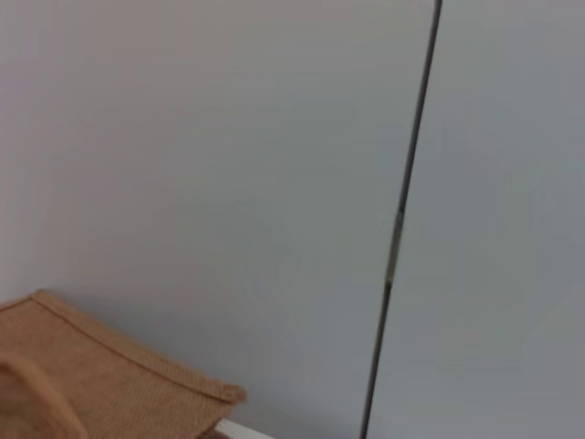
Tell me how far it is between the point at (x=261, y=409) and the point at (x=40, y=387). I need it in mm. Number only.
153
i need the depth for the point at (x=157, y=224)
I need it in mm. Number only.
419
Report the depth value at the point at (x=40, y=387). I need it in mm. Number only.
385
